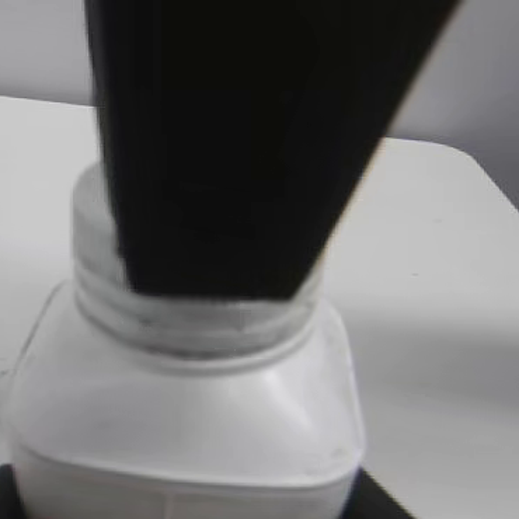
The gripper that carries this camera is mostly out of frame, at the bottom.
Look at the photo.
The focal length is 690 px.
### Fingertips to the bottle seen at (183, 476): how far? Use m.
0.027

